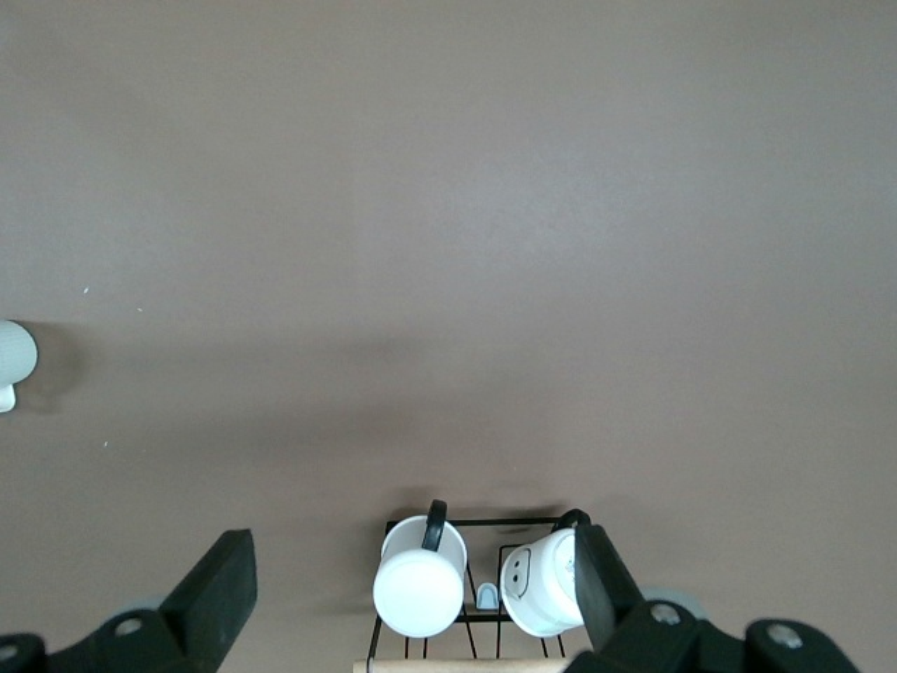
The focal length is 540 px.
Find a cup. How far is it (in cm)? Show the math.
Location: (418, 585)
Edges: (414, 637), (424, 517)
Size in pixels = sqrt((424 - 414)**2 + (637 - 517)**2) = 120 px
True size ~ 11.6 cm
Distance from the camera = focal length * true size / size in pixels = 540 * 11.6 / 120 = 52.2 cm
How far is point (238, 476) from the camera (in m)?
0.647
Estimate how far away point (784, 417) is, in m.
0.631
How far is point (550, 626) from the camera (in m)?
0.536
